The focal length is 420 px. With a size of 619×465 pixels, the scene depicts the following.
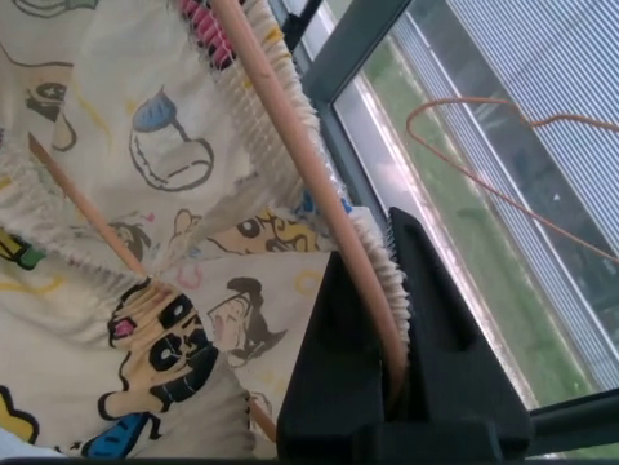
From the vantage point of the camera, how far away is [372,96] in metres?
1.47

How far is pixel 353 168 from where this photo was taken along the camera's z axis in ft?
4.76

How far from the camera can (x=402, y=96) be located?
4.481ft

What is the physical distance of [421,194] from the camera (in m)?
1.33

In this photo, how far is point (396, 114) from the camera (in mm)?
1390

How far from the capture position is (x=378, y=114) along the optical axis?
1.45 meters

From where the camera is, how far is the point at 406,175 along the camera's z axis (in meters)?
1.37

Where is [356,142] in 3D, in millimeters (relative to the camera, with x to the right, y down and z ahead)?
(174, -330, 1523)

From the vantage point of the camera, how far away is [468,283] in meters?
1.20

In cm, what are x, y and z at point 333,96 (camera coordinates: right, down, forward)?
(8.8, -49.3, 150.5)

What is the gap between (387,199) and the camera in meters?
1.42
